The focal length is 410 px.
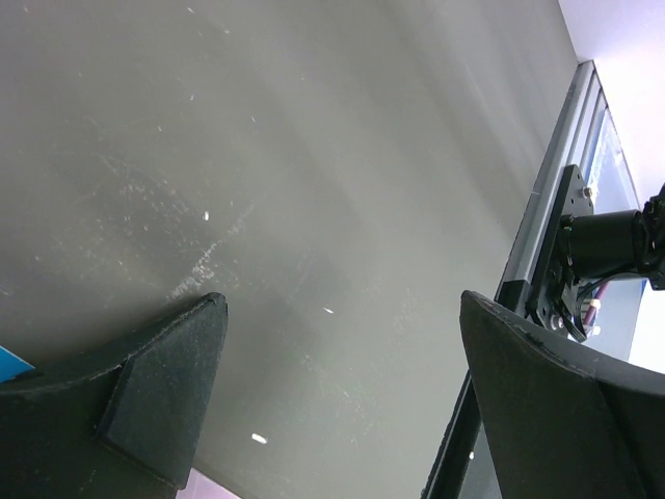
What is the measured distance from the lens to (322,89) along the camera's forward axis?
0.201 meters

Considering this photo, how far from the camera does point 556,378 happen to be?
8.1 cm

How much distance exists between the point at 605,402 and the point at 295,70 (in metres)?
0.177

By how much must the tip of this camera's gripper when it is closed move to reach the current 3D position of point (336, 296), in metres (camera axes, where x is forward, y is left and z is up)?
(0.047, 0.002, -0.003)

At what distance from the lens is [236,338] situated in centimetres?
15.8

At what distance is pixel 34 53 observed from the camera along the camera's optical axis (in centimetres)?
12.1

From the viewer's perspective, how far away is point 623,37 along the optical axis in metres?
0.504

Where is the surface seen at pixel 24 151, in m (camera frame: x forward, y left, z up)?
(0.117, 0.091, 0.029)

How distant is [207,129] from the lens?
15.7 centimetres

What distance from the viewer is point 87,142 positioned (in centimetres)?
12.8

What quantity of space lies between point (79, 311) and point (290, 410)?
92mm

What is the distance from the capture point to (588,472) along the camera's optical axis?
7.1 cm

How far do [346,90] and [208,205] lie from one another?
0.339 ft

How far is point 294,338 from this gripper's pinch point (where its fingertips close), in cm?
4.0

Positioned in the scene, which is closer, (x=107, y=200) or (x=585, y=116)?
(x=107, y=200)

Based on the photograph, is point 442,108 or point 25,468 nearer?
point 25,468

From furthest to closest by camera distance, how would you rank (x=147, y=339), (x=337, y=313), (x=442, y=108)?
(x=442, y=108) → (x=337, y=313) → (x=147, y=339)

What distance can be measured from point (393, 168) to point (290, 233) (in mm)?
85

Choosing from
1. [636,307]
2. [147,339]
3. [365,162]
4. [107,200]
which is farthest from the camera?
[636,307]

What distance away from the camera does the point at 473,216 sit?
11.55 inches

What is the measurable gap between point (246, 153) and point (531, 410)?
0.136m

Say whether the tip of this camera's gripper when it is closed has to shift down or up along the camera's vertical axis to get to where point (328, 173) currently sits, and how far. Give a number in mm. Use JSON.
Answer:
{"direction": "up", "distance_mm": 57}

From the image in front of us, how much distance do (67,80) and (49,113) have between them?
1.3 centimetres

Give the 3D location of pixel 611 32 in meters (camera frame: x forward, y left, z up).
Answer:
(0.504, -0.344, 0.273)

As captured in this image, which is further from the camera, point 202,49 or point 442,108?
point 442,108

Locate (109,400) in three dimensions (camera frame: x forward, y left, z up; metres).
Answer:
(0.077, 0.044, -0.029)

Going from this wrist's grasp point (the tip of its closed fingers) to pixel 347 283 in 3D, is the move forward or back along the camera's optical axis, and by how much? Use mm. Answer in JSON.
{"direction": "forward", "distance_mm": 53}
